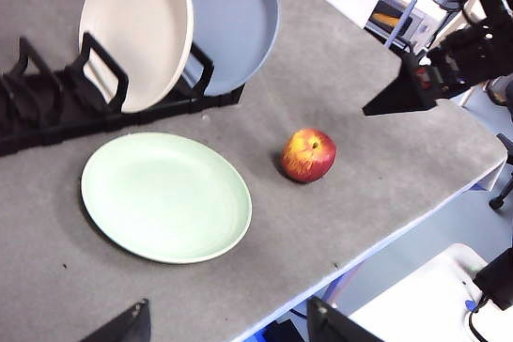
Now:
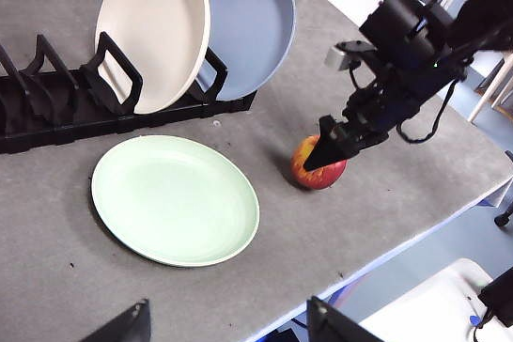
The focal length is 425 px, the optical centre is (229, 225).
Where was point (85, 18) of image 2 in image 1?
[68, 18]
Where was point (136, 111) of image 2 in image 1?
[123, 109]
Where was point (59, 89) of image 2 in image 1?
[44, 91]
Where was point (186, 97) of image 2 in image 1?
[173, 93]
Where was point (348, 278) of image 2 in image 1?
[342, 268]
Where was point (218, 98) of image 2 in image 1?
[206, 92]
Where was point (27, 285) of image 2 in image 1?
[20, 288]
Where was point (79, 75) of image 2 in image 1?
[64, 76]
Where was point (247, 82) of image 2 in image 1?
[234, 75]
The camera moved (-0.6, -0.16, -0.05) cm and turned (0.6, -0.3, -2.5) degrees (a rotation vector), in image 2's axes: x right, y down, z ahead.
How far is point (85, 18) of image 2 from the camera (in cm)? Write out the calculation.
In image 1: (68, 18)
Lens distortion: small
Corrected for the turn = (68, 18) rotated by (-0.6, 0.3, 2.5) degrees = (80, 17)
Disparity in x = 80 - 85 = -5 px, too small to triangulate
Estimated depth: about 70.6 cm
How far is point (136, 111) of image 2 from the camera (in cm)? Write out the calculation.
In image 1: (123, 109)
Lens distortion: small
Corrected for the turn = (123, 109) rotated by (-0.6, 0.3, 2.5) degrees = (131, 109)
Disparity in x = 131 - 136 = -5 px, too small to triangulate
Estimated depth: about 55.5 cm
